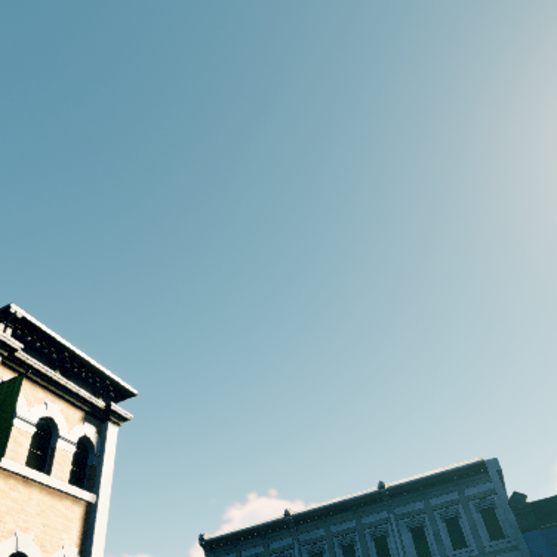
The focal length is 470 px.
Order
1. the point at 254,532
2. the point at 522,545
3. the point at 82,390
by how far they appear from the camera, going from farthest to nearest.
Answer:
1. the point at 254,532
2. the point at 522,545
3. the point at 82,390

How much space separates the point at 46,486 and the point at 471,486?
18.4m

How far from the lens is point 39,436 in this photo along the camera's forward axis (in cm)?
882

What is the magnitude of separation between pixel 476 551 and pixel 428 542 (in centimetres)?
201

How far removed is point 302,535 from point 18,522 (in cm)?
1774

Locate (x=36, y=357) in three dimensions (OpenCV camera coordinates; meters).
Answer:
(-4.72, 1.65, 9.41)

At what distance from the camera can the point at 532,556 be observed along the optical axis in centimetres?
1678

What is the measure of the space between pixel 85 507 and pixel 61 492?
63 cm

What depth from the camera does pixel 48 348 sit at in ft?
32.1

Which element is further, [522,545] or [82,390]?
[522,545]

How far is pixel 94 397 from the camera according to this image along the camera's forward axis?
10.1 m

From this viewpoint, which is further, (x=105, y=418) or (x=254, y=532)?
(x=254, y=532)

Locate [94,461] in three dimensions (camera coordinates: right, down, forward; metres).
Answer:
(-3.79, 3.84, 9.49)

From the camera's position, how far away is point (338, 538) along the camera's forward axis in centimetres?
2107

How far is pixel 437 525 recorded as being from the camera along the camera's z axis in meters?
19.5

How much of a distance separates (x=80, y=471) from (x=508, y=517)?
18.0 m

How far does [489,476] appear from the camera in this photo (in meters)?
19.9

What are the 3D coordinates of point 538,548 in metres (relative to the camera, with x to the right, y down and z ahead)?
(10.37, 10.80, 16.86)

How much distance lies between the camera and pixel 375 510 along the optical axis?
2104 cm

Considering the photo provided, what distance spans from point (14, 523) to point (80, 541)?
4.74ft

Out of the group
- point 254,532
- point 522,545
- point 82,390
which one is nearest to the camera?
point 82,390

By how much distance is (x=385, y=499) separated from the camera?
21.0 m
